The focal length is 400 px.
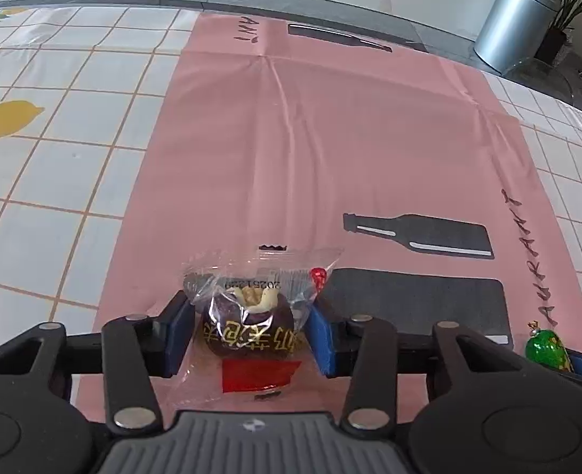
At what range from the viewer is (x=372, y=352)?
0.292 feet

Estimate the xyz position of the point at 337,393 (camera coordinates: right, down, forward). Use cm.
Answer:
(2.1, 6.7, 16.2)

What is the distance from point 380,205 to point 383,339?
0.142m

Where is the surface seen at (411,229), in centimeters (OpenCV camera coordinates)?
(6.9, -0.4, 22.2)

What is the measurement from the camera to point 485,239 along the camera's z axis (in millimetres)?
232

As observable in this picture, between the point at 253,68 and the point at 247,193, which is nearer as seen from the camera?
the point at 247,193

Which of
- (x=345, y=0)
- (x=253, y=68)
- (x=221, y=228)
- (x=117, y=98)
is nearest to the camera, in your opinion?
(x=221, y=228)

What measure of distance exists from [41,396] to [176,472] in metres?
0.031

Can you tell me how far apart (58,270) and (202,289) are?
0.257 feet

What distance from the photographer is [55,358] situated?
0.244 ft

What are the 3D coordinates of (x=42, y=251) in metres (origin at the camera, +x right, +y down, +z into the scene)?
(-0.119, 0.009, 0.166)

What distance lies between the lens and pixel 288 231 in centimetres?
20.4

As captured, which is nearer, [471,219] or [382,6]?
[471,219]

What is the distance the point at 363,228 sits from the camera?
215 millimetres

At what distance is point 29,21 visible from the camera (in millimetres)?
270

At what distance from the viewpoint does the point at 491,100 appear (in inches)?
13.37

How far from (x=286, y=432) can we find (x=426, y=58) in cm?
38.3

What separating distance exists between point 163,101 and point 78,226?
0.106 metres

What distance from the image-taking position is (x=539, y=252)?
23.8 centimetres

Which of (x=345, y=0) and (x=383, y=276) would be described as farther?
(x=345, y=0)

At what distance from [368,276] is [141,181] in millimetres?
129

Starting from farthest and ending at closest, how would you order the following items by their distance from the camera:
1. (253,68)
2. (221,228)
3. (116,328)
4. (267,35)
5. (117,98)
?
(267,35), (253,68), (117,98), (221,228), (116,328)

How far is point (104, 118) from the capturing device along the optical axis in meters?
0.221
